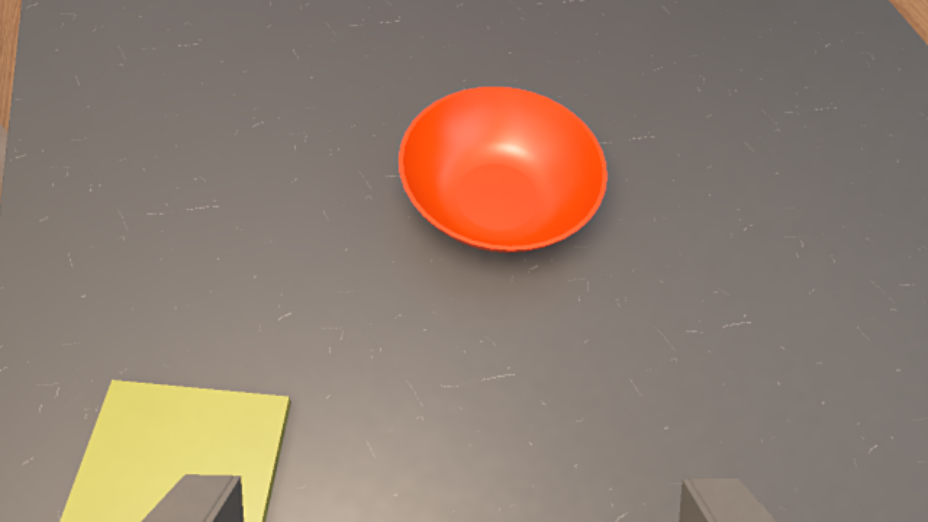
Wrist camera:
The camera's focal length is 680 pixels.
- The tile, left or right of the fingertips, and how much?
- 17.1 centimetres left, roughly.
- How should I move, left or right, to get my gripper in line with the bowl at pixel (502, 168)?
- The bowl? right.
- side-to-side offset of the spot at pixel (393, 450) from fingertips
- 4.3 centimetres left to line up with the spot at pixel (393, 450).
- How far in the gripper's pointing direction does the bowl lie beyond the fingertips?
- Approx. 43.3 centimetres.
- What lateral offset do the fingertips have to make up to be aligned with the spot at pixel (299, 386)?
- From here, 10.5 centimetres left.
- Quick one: in the hand's frame, is the bowl up or down from the tool line, and how far?
- Go 3.0 centimetres up.
- how far left or right do the fingers have to go to be in line with the spot at pixel (196, 427)
- 16.0 centimetres left, approximately.
